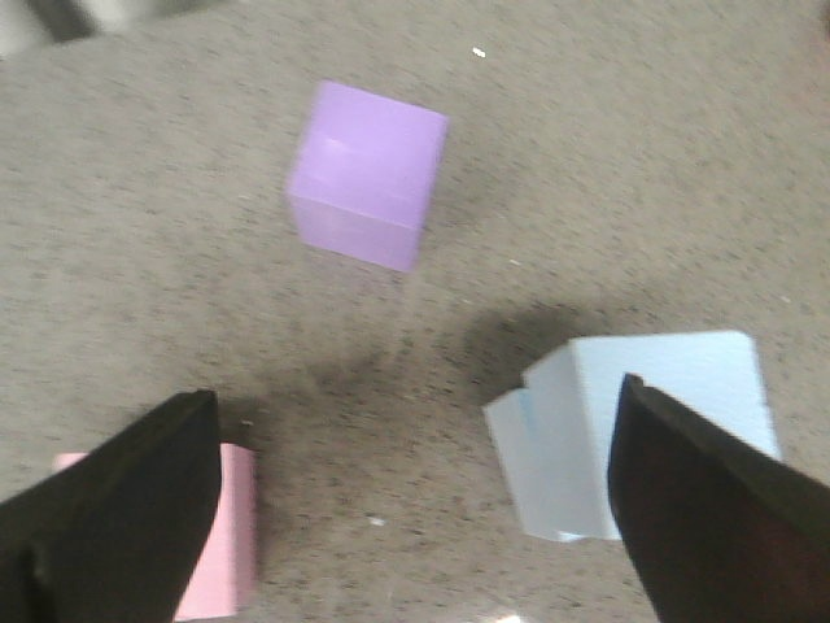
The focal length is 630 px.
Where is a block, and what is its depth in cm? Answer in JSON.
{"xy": [551, 427], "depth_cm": 22.8}
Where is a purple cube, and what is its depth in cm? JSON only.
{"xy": [361, 181], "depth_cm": 28.0}
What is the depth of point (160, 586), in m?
0.09
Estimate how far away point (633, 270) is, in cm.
34.4
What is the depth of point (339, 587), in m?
0.28
